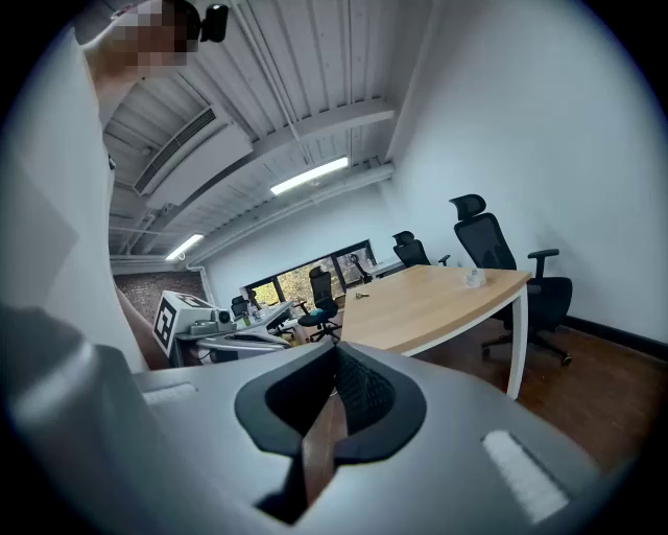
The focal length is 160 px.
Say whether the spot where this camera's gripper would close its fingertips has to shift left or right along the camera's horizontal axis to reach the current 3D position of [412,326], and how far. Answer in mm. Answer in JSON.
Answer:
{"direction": "right", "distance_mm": 280}

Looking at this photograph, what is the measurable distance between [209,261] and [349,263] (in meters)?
3.87

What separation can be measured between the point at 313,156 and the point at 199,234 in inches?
95.20

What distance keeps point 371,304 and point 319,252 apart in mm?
2822

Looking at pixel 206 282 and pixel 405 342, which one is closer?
pixel 405 342

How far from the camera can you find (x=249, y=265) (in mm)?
3706

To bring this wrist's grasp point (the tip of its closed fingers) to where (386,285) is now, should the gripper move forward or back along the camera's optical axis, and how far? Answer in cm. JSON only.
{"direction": "forward", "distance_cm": 108.4}

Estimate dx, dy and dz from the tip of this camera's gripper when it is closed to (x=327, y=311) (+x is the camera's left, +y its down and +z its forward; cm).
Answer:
(13.5, 59.4, 219.0)

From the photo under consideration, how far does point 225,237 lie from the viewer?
299.6 cm

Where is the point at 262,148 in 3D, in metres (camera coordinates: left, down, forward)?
(0.947, -1.524, 1.627)

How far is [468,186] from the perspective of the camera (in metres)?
1.23

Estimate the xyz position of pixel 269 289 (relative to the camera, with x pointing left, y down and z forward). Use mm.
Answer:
(1725, 557, 3875)

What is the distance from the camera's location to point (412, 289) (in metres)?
0.86

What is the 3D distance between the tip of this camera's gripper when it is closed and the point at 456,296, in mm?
678

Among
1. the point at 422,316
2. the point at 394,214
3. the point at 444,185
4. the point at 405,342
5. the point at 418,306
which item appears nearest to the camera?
the point at 405,342

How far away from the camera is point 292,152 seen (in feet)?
6.88

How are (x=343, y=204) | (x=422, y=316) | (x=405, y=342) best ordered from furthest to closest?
(x=343, y=204), (x=422, y=316), (x=405, y=342)

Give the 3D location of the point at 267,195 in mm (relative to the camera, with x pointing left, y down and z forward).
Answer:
(1479, -1553, 3060)

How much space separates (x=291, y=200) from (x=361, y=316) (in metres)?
2.76

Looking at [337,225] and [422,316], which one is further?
[337,225]

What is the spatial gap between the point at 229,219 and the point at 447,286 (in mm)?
4228

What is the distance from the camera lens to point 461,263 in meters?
1.81

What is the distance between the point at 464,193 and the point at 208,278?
5683 mm

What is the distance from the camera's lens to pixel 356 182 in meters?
2.68

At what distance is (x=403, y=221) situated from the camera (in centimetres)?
295.2

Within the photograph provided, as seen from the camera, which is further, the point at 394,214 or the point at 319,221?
the point at 319,221

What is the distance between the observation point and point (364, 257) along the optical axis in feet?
11.86
